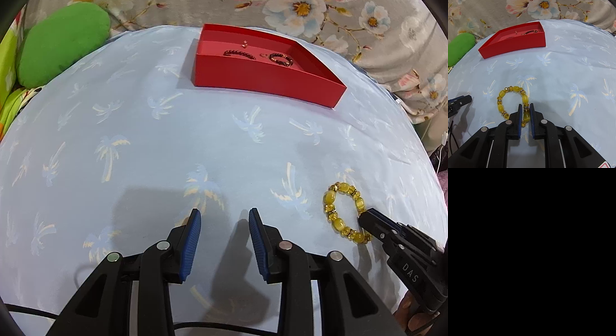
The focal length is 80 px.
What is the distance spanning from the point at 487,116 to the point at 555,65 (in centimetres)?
17.8

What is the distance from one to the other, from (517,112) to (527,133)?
40 mm

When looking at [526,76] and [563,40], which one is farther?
[563,40]

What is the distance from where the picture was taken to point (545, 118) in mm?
110

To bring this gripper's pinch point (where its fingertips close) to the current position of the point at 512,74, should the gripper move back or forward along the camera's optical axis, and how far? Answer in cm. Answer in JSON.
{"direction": "forward", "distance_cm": 5.3}

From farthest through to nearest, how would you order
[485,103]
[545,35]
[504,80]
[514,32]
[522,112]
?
1. [514,32]
2. [545,35]
3. [504,80]
4. [485,103]
5. [522,112]

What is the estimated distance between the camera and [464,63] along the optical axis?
0.318m

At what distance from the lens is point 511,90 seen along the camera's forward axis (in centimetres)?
15.2

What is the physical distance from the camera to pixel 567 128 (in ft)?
0.205

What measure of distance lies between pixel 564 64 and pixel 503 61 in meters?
0.168

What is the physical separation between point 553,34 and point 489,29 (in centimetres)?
54.6

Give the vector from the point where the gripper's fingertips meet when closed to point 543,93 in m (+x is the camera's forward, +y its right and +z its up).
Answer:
(0.009, 0.029, 0.025)

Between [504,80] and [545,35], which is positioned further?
[545,35]

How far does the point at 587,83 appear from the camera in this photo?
0.129m

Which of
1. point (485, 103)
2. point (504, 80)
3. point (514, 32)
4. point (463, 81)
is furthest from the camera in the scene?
point (514, 32)

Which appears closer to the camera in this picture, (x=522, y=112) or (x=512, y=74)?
(x=522, y=112)

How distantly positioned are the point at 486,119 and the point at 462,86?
0.606 ft

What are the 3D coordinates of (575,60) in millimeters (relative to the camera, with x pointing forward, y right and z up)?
(171, 106, 58)

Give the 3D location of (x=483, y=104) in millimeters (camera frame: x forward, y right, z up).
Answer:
(146, -104, -43)

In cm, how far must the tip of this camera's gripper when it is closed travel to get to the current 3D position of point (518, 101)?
2.0

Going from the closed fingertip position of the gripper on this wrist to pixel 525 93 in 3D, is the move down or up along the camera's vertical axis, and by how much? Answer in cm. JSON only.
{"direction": "up", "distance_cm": 2.4}

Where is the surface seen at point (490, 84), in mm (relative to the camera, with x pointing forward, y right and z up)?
(177, -103, 0)

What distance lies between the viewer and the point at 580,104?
4.37 inches

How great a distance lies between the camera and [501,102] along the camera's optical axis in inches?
5.46

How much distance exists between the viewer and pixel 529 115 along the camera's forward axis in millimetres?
113

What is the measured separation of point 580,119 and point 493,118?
147 millimetres

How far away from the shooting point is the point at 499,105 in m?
0.134
